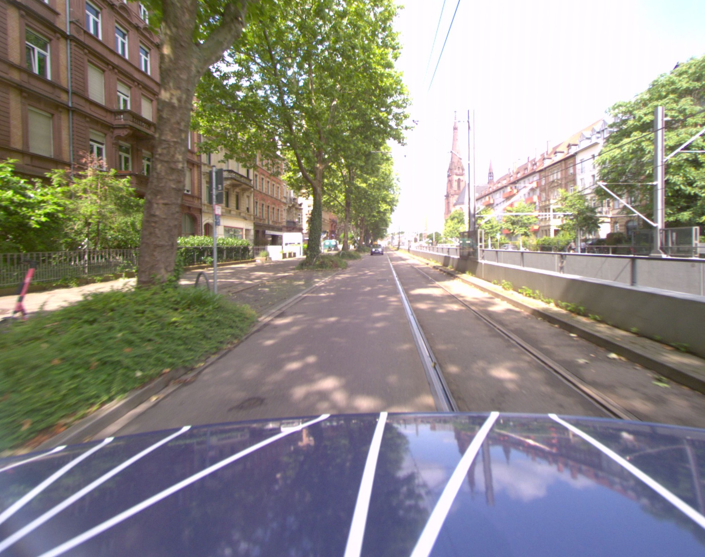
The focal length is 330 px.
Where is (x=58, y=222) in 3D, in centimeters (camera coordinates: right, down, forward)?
(-967, -193, 1188)

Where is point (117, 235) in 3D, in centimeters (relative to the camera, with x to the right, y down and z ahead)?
(-1037, -199, 1572)

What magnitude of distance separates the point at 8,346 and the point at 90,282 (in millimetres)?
8968

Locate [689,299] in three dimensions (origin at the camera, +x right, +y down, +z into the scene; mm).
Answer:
(12730, 812, 11259)

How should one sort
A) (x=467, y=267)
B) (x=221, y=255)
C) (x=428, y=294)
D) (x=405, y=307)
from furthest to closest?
1. (x=221, y=255)
2. (x=467, y=267)
3. (x=428, y=294)
4. (x=405, y=307)

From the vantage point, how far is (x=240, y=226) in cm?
3746

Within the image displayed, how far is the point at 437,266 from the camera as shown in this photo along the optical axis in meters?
20.8

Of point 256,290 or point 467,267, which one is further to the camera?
point 467,267

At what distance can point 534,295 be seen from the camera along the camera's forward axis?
749 centimetres

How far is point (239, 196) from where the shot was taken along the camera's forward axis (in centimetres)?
3742

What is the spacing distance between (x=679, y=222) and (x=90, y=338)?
37.6 meters

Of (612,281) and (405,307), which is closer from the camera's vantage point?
(405,307)

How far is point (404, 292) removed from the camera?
1074 cm

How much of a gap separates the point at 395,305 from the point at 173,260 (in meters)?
5.16

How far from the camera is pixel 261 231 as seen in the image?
44.1 metres

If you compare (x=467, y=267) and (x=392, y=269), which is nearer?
(x=467, y=267)

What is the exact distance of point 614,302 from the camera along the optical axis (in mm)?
4760

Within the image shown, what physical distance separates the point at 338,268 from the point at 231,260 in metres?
7.93

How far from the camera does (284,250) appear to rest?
34010mm

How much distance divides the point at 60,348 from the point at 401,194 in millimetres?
63414

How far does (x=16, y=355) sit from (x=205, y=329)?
6.33 ft

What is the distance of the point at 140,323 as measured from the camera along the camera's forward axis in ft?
16.0

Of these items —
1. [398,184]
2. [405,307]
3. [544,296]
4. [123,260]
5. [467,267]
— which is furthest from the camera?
[398,184]
